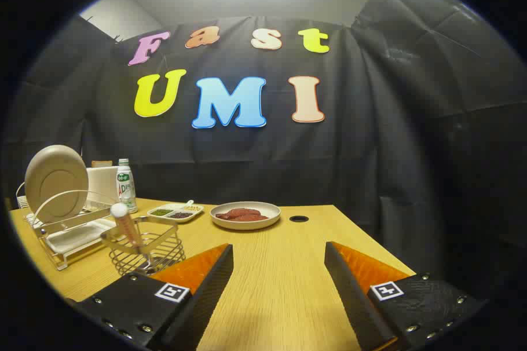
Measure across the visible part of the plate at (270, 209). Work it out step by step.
True span ≈ 19.9 cm
Opposite edges: (210, 216), (280, 216)
Span in pixels = 280 - 210 = 70 px
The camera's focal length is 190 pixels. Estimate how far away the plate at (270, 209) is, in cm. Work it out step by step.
Distance = focal length × true span / span in pixels = 190 × 19.9 / 70 = 54.0 cm
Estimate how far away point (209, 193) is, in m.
0.80
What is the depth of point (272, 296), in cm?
18.4
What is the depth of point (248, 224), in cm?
42.6
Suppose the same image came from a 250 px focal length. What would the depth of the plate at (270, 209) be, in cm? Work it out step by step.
Distance = focal length × true span / span in pixels = 250 × 19.9 / 70 = 71.1 cm
